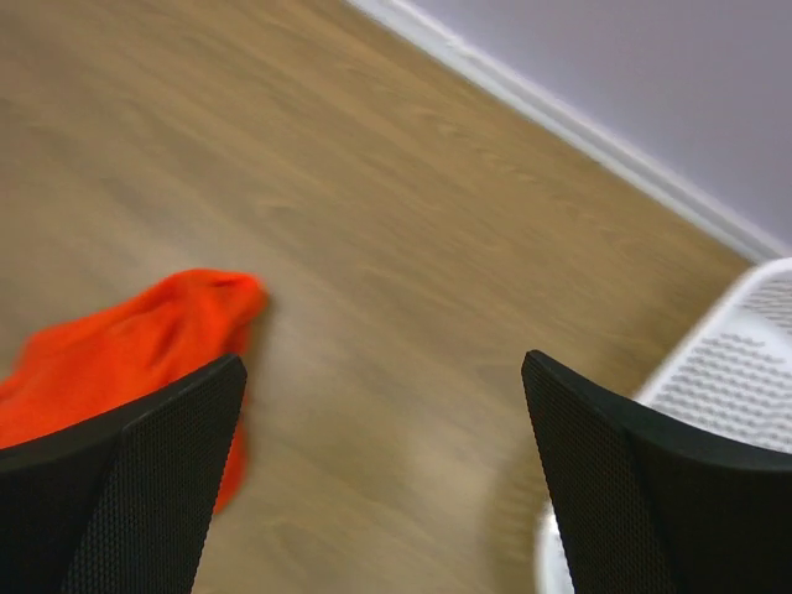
[request] How far to the side of the end effector does the fabric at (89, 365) lie?
[reply] 22.1 centimetres left
[request] How much reach is still needed along the approach axis to get level with the fabric?
[reply] 11.2 centimetres
